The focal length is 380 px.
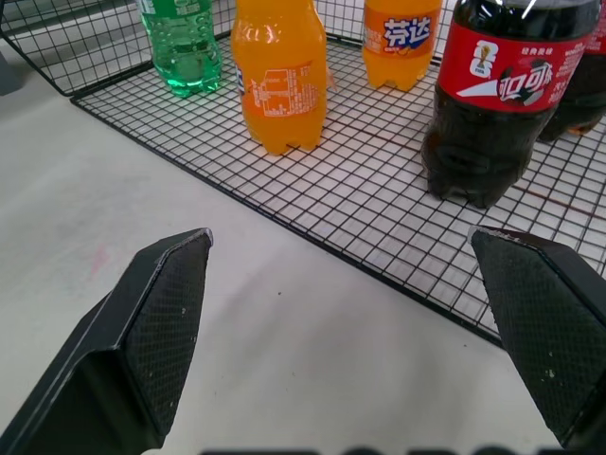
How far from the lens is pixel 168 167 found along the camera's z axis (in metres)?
0.269

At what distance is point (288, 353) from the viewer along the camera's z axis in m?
0.163

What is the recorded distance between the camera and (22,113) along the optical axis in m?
0.334

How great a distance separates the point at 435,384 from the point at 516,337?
0.261ft

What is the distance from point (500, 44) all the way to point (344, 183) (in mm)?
115

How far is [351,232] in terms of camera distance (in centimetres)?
21.4

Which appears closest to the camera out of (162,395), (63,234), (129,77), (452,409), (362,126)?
(162,395)

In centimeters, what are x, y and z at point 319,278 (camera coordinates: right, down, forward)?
(1.1, 2.7, 19.2)

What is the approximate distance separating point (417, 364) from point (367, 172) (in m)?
0.137

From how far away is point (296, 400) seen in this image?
14.9 cm

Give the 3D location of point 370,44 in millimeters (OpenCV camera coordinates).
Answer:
(60, -150, 307)

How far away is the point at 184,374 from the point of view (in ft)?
0.260

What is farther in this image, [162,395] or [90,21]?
[90,21]

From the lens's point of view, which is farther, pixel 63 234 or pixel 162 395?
pixel 63 234

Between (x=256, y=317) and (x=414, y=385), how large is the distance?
76mm

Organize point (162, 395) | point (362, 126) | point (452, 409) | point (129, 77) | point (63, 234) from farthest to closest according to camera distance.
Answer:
point (129, 77) > point (362, 126) > point (63, 234) > point (452, 409) > point (162, 395)

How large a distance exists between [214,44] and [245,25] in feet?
0.437

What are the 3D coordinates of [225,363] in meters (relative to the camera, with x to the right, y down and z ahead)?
(-0.032, 0.060, 0.161)

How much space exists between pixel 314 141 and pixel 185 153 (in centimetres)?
9.8

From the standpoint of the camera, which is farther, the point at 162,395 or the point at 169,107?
the point at 169,107

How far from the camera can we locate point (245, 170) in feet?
0.865

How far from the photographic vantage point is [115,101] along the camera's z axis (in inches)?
13.65

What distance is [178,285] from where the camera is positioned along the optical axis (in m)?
0.079
